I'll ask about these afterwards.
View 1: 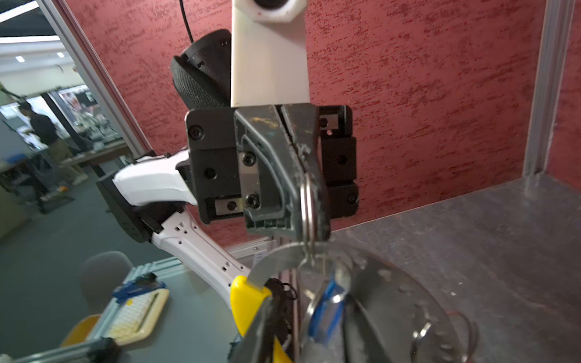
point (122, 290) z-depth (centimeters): 77.5
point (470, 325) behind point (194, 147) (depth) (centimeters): 29.5
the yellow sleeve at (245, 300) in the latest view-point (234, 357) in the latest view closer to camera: point (234, 357) in the latest view
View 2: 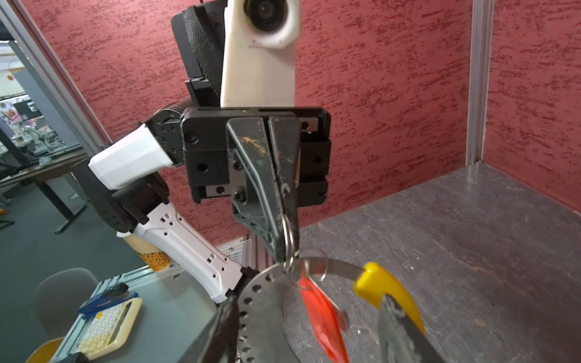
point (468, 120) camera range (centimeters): 74.9
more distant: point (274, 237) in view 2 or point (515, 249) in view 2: point (515, 249) in view 2
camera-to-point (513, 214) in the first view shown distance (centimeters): 57.6
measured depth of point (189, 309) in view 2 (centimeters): 66.7
